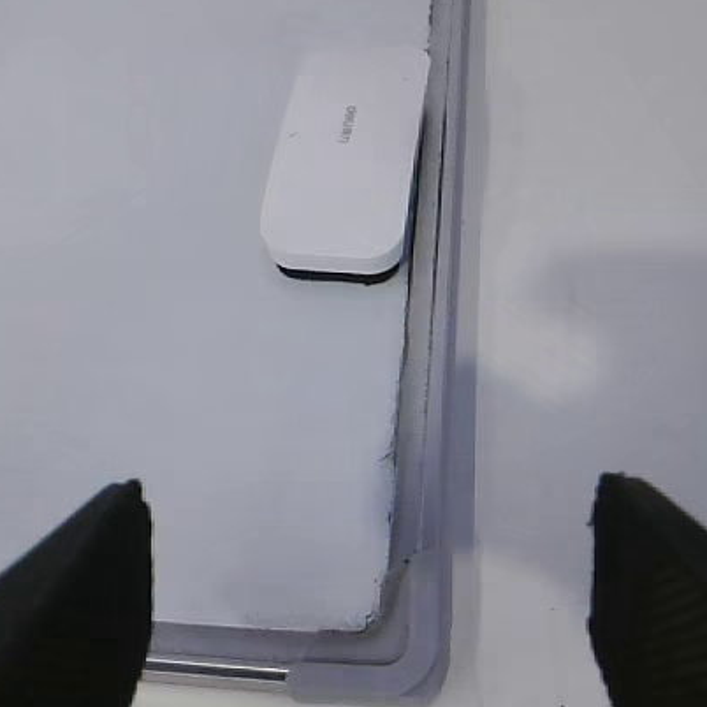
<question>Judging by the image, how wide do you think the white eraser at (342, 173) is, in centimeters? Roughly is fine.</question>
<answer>6 centimeters</answer>
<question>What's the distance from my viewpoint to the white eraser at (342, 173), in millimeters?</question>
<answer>367 millimeters</answer>
